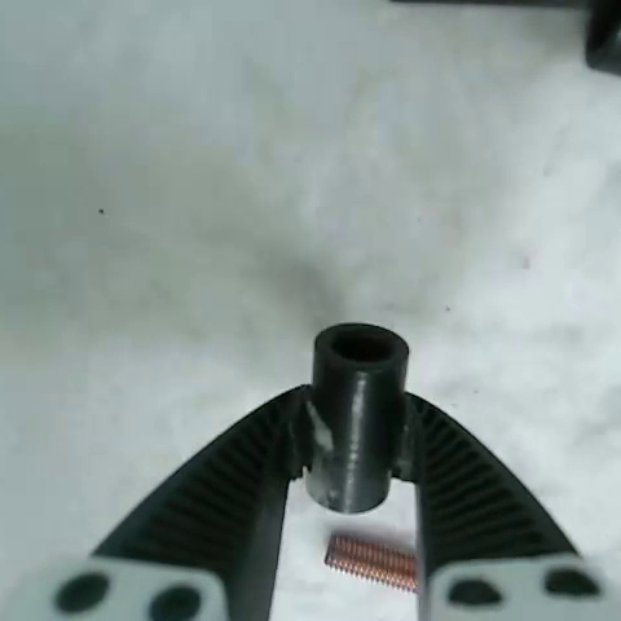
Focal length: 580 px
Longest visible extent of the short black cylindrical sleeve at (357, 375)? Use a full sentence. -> The estimate for the length of the short black cylindrical sleeve at (357, 375) is 36 mm.
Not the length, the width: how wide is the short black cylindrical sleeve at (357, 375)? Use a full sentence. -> The width of the short black cylindrical sleeve at (357, 375) is 18 mm.
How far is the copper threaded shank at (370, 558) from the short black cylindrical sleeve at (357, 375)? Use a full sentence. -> The actual distance between the copper threaded shank at (370, 558) and the short black cylindrical sleeve at (357, 375) is close to 75 mm.
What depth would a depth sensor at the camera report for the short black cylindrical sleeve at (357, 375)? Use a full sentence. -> The short black cylindrical sleeve at (357, 375) is at a depth of 102 mm.
